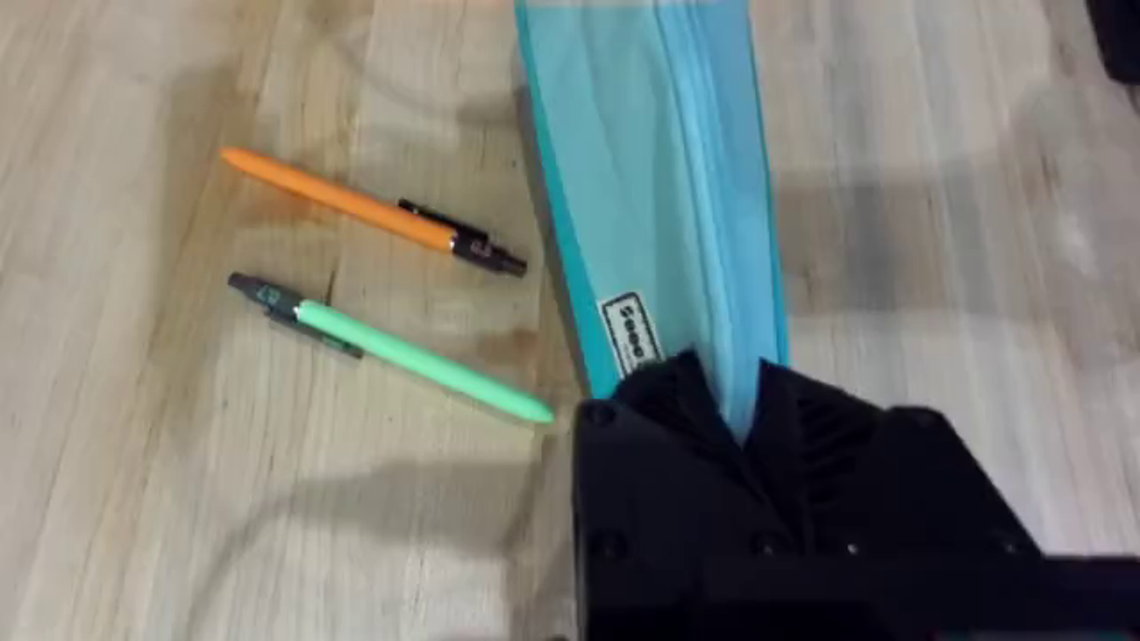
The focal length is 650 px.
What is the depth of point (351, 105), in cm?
30.8
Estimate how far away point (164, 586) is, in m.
0.239
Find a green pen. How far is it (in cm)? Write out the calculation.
Pixel: (298, 312)
Opposite edges: (229, 282), (545, 421)
Size in pixels = sqrt((545 - 229)**2 + (421 - 282)**2) = 345 px
Real size ~ 14.4 cm
Depth = focal length * real size / size in pixels = 650 * 14.4 / 345 = 27.1 cm
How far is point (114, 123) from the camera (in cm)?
29.8
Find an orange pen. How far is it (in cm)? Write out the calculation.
Pixel: (414, 221)
Opposite edges: (226, 148), (526, 266)
Size in pixels = sqrt((526 - 226)**2 + (266 - 148)**2) = 322 px
Real size ~ 14.5 cm
Depth = focal length * real size / size in pixels = 650 * 14.5 / 322 = 29.3 cm
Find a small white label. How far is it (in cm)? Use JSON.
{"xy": [635, 346], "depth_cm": 19.6}
